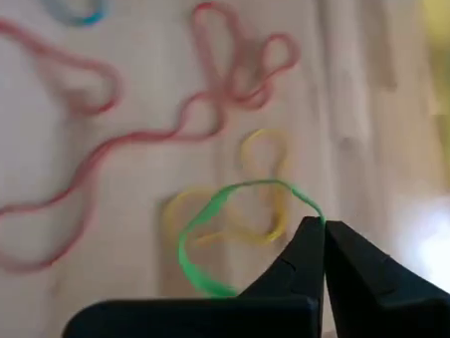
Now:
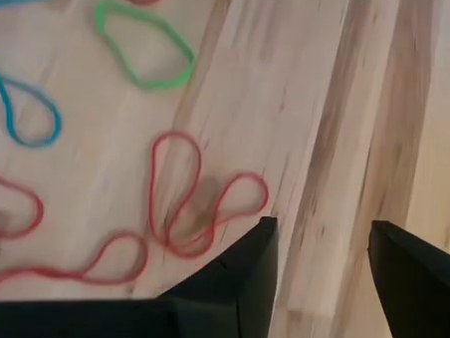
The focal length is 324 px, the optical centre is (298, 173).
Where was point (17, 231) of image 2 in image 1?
[103, 105]
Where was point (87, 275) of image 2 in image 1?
[178, 135]
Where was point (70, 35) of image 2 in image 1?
out of view
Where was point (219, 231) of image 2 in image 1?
[271, 84]
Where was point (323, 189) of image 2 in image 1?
[333, 42]
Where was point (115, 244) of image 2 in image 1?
[193, 105]
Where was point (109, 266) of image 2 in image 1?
[195, 125]
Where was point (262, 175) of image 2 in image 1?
[287, 35]
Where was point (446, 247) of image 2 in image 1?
[425, 78]
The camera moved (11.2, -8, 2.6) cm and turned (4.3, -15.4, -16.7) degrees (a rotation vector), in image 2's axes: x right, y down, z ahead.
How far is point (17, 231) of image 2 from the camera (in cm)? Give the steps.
Match in image 1: (103, 105)
Lens distortion: too large to triangulate
Estimated depth ≈ 18.0 cm
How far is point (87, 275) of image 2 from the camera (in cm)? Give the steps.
Match in image 1: (178, 135)
Lens distortion: small
Without the rotation = (178, 135) rotated by (-4.3, 15.4, 16.7) degrees = (281, 142)
Disparity in x = 281 - 87 = 194 px
Pixels from centre = 281 - 298 = -17 px
Depth = (focal length × move right - pixels from centre × move ahead) / disparity = (324 × 11.2 - (-17) × 2.6) / 194 = (3628.8 - (-44.2)) / 194 = 3673 / 194 = 18.9 cm
